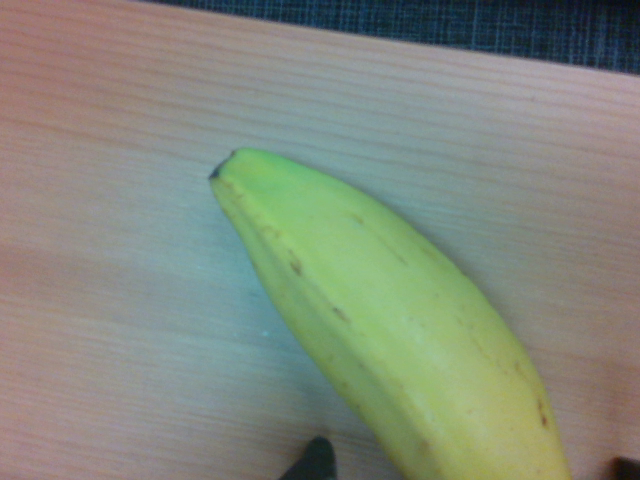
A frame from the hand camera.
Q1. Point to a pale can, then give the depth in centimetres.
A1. Not in view

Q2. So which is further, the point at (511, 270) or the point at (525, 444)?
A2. The point at (511, 270)

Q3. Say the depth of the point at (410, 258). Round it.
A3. Approx. 12 cm

